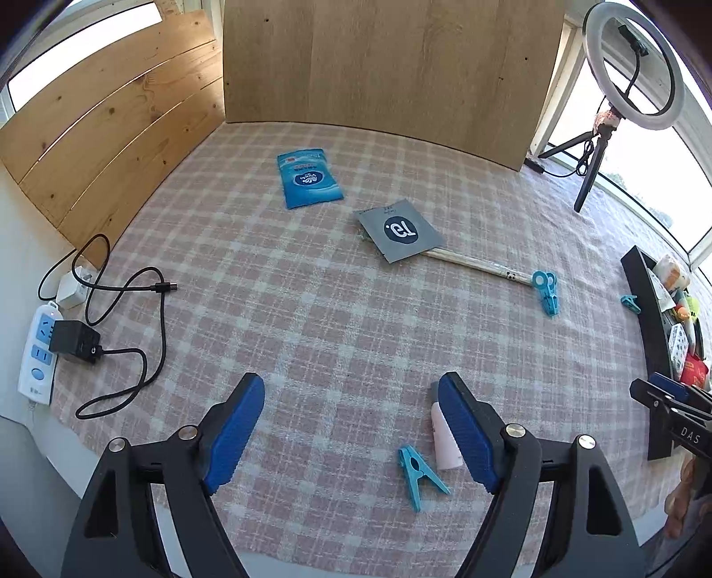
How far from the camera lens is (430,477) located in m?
0.169

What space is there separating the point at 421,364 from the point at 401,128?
36.8cm

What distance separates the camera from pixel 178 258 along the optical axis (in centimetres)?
25.4

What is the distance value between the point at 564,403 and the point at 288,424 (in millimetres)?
264

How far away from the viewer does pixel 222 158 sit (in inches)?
13.42

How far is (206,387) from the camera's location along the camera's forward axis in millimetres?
197

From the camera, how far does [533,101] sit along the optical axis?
0.272m

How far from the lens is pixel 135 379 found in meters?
0.191

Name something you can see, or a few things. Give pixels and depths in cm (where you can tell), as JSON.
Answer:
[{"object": "pink tube", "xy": [445, 438]}, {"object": "black container", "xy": [654, 320]}, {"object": "tripod", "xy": [600, 146]}, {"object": "power strip", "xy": [38, 351]}, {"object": "blue clothespin", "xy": [546, 291], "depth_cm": 24.5}, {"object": "blue wipes packet", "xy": [309, 179], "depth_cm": 31.2}]

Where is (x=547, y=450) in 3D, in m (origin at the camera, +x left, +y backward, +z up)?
(-0.061, -0.061, -0.047)

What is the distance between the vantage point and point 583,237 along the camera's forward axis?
318 millimetres

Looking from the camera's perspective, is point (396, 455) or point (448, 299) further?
point (448, 299)

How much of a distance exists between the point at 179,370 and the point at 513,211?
17.15 inches

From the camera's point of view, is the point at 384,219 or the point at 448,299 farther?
the point at 384,219

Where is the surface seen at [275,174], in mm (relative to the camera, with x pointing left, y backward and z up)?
(100, -320, 165)

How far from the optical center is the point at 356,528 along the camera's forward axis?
154 millimetres

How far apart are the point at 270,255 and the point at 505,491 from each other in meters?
0.260

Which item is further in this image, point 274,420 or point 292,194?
point 292,194
